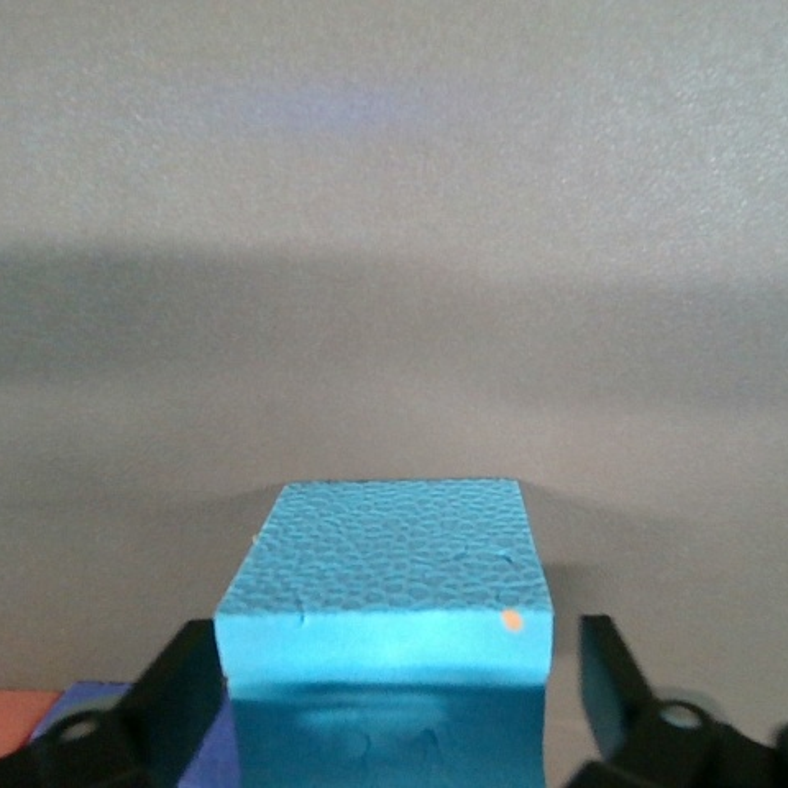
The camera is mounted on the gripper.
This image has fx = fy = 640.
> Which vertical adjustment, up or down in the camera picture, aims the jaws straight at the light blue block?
I'd say up.
